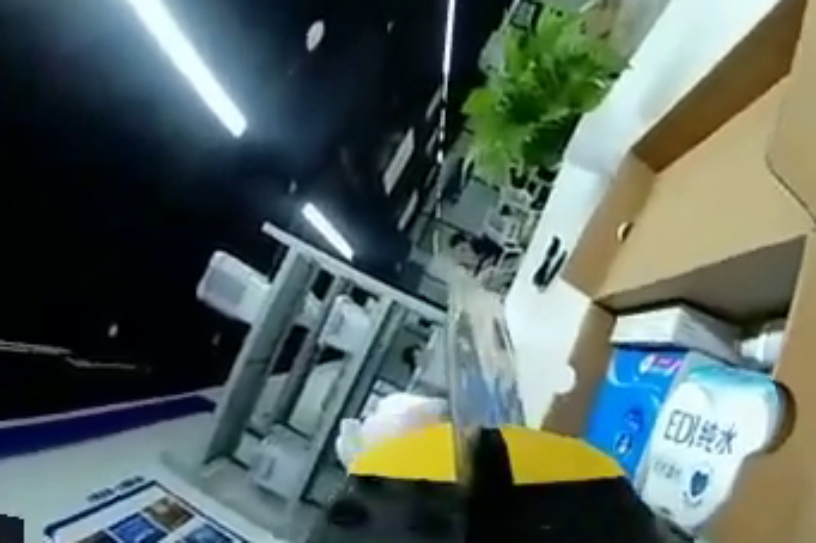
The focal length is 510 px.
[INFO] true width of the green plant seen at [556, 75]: 17.9 cm
